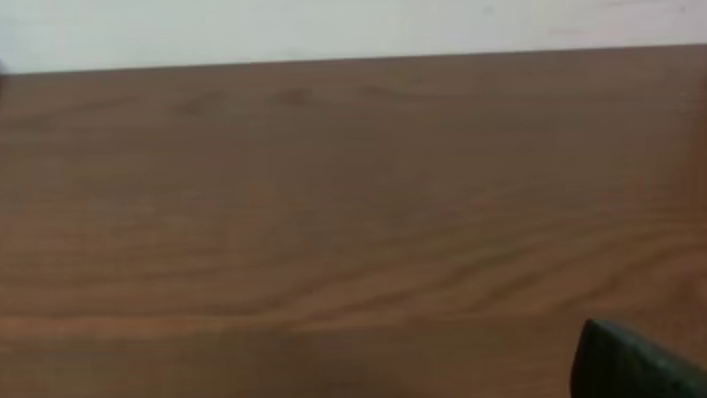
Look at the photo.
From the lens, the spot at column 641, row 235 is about 41.2 cm away.
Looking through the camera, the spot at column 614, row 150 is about 49.8 cm away.
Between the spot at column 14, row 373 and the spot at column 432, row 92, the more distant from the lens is the spot at column 432, row 92.
